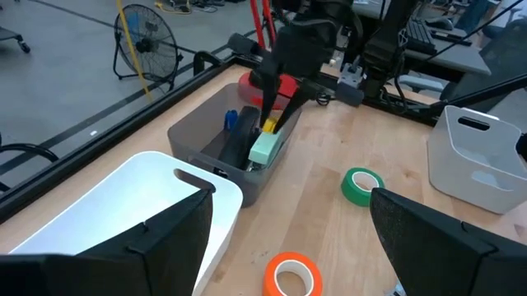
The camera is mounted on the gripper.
Does shifting the gripper rightward move it away from the grey bin @ (196,137)? True or false?
=> True
Given a maximum fingertip travel of 5.2 inches, is the dark stapler @ (237,147) out of reach of the gripper? True or false?
=> True
Would a straight-line move of 20 inches from the gripper's fingertips be enough to reach the mint stapler @ (265,147)? True or false?
=> True
